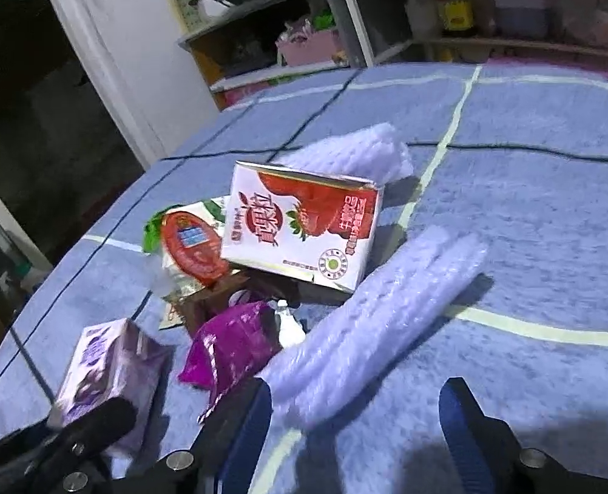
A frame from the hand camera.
Where along the depth axis is the point at x=560, y=370, counting from the camera? (Unit: cm)
~11.7 cm

Compute the depth of the point at x=247, y=52 in camera coordinates. (Unit: cm)
~128.1 cm

Farther one, the point at x=356, y=301 or the point at x=326, y=487?
The point at x=356, y=301

What's the distance from my viewpoint to the point at x=601, y=99? (Unit: cm)
~25.1 cm

What distance is the point at x=477, y=321 from the camera at? (Unit: cm)
~15.1 cm

